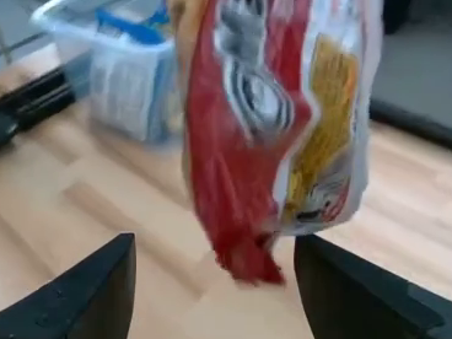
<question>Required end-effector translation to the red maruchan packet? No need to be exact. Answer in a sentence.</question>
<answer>To bring the fingertips to the red maruchan packet, the gripper must move 1 cm to the right, 6 cm up and 1 cm back.</answer>
